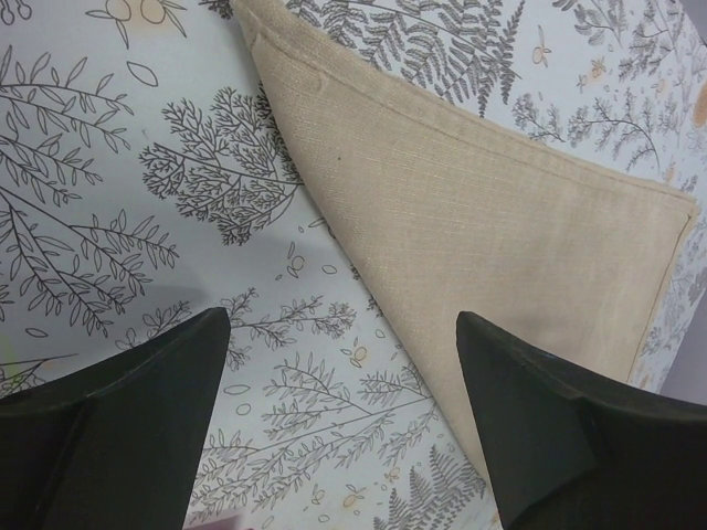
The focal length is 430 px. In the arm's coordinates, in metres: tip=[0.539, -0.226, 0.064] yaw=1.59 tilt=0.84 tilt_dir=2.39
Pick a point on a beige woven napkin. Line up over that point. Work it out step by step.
Beige woven napkin: pixel (455, 214)
Going straight down, the gripper lands at: (285, 290)
Offset right in the image ≈ 0.097 m
Offset up in the image ≈ 0.021 m
Image right, in the arm's axes = (cos(yaw), sin(yaw)) = (cos(1.59), sin(1.59)) = (-0.019, 1.000)
Image up, in the arm's axes = (-sin(yaw), cos(yaw)) = (-1.000, -0.019)
Move = offset right × image right + offset up × image up = 0.097 × (-0.019, 1.000) + 0.021 × (-1.000, -0.019) = (-0.023, 0.097) m
Goal = tip + move = (0.539, -0.226) + (-0.023, 0.097) = (0.516, -0.129) m
Length of the move = √((-0.023)² + 0.097²) = 0.100 m
Already lined up (within 0.02 m)? 0.100 ≥ 0.02, so no
